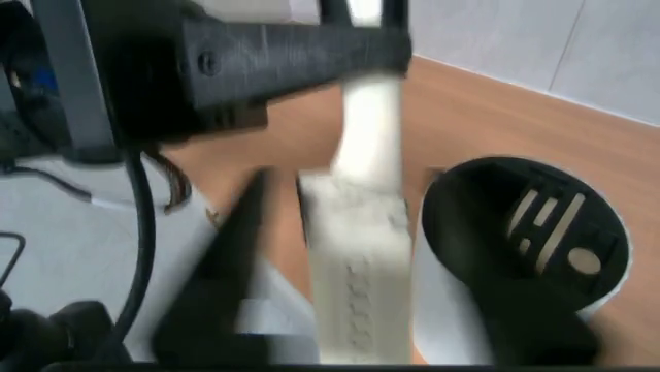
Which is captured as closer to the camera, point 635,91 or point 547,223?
point 547,223

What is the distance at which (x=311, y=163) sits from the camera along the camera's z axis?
2.087 feet

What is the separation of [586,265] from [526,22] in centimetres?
53.4

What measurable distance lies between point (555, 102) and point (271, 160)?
1.864 ft

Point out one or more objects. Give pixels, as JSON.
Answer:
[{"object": "holder", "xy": [438, 309]}]

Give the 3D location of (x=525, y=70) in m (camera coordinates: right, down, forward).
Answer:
(0.391, -0.228, 0.660)

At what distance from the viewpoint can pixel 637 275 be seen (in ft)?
1.39

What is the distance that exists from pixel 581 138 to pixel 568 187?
0.40 metres

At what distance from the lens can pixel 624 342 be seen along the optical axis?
1.230ft

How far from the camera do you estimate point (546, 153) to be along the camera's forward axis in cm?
57.9

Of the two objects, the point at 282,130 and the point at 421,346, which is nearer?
the point at 421,346

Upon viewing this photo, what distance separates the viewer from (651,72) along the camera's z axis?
20.50 inches

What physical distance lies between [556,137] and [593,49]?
15.3cm

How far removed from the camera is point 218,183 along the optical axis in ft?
2.11

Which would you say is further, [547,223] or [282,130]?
[282,130]

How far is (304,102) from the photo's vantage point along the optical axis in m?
0.78

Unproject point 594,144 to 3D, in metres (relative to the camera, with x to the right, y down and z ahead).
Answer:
(0.456, -0.071, 0.569)

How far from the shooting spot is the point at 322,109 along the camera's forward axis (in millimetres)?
761
